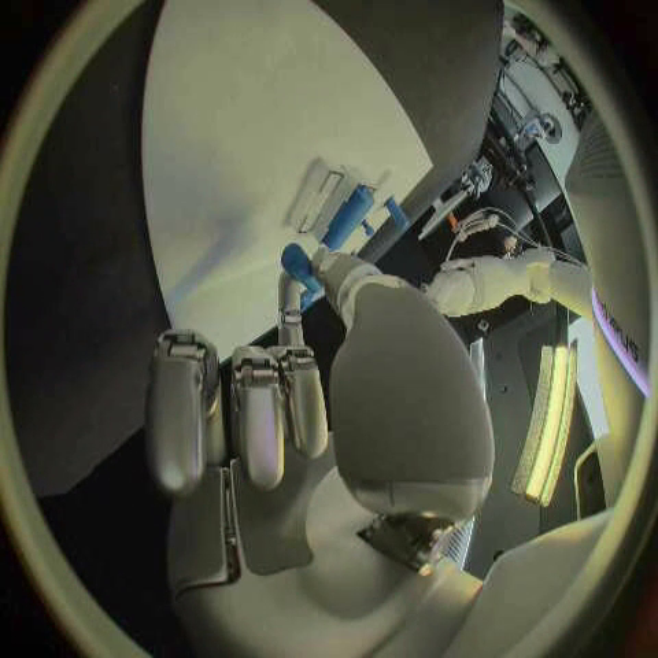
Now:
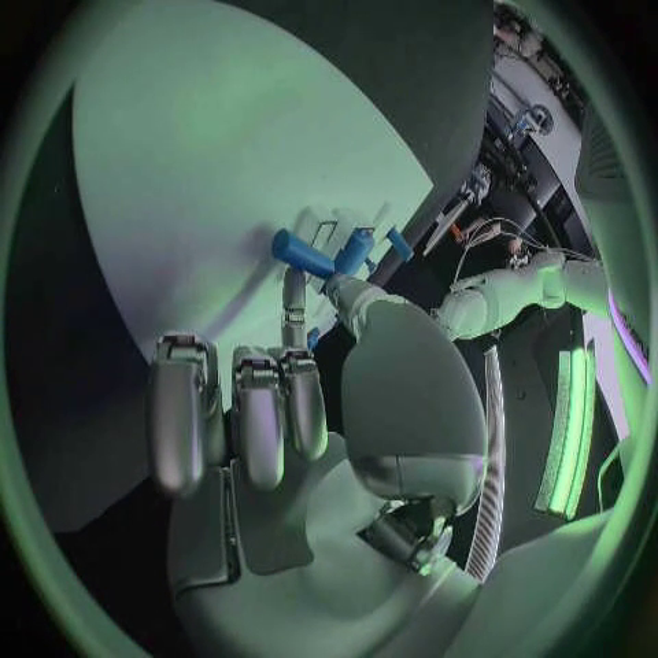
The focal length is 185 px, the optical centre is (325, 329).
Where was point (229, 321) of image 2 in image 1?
[237, 255]
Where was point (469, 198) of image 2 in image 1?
[469, 189]
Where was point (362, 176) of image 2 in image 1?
[368, 140]
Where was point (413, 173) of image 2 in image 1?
[414, 148]
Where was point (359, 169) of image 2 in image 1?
[366, 133]
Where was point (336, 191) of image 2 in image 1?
[345, 148]
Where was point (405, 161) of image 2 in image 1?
[407, 134]
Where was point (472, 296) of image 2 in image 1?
[460, 276]
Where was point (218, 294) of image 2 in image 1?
[233, 223]
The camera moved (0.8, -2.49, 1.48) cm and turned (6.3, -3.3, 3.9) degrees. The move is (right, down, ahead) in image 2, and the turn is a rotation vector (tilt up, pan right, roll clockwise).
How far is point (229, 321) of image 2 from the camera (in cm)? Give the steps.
In image 1: (237, 255)
Lens distortion: too large to triangulate
Estimated depth ≈ 13.9 cm
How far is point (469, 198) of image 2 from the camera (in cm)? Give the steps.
In image 1: (469, 189)
Lens distortion: too large to triangulate
Estimated depth ≈ 104.6 cm
